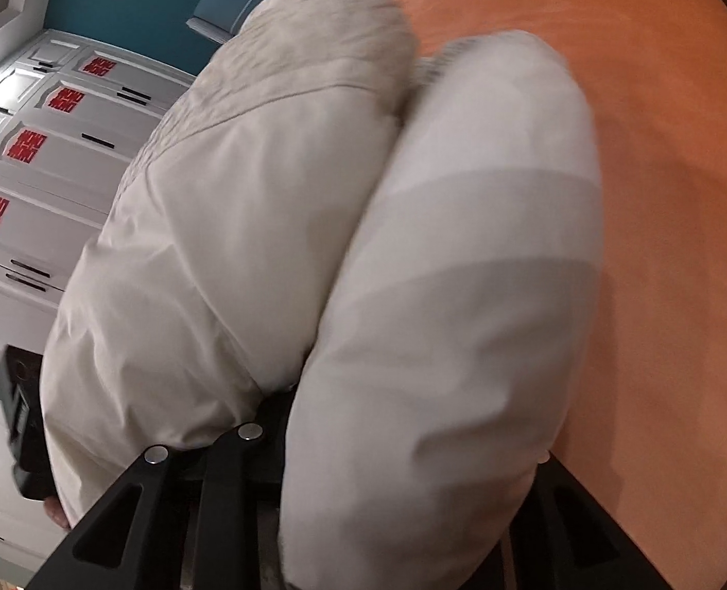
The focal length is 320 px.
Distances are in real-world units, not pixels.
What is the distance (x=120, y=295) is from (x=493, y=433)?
9.4cm

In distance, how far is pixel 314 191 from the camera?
73 mm

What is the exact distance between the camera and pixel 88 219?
3.245ft

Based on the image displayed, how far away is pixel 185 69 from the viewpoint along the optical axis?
1.502 metres

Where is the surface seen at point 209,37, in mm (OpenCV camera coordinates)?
(-828, -1434, 1170)

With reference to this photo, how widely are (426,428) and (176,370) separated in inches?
2.32

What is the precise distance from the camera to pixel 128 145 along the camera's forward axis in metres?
1.191

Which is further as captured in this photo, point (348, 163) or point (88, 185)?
point (88, 185)

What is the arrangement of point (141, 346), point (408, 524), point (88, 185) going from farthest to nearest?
point (88, 185)
point (141, 346)
point (408, 524)

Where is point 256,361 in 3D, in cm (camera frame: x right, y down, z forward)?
(-2.6, 1.6, 7.4)

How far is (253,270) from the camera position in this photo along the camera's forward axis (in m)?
0.071

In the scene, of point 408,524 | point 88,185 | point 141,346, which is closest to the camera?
point 408,524

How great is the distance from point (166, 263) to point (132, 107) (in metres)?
2.019

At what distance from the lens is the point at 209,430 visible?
7.1 centimetres

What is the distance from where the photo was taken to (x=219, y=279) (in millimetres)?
70

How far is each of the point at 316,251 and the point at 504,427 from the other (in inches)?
2.17

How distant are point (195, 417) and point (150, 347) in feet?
0.070

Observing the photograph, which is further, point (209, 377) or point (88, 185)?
point (88, 185)

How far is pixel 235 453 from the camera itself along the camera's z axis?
2.53 inches

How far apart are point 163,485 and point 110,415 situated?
0.028m

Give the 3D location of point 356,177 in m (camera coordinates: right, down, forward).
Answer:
(-0.002, -0.029, 0.075)

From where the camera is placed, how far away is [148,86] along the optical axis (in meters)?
1.326

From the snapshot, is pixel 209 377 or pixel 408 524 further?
pixel 209 377
